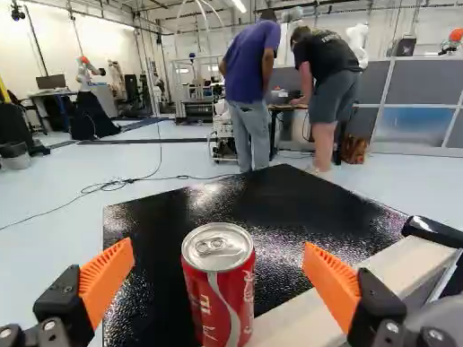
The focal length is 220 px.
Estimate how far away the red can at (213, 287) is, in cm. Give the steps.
Real size ≈ 4.9 cm
Opposite edges: (187, 287), (253, 287)
Size in pixels = 253 − 187 = 66 px
Distance from the camera = focal length × real size ÷ size in pixels = 220 × 4.9 ÷ 66 = 16.3 cm
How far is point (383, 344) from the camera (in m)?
0.097
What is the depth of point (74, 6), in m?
5.769
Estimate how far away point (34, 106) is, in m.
5.628
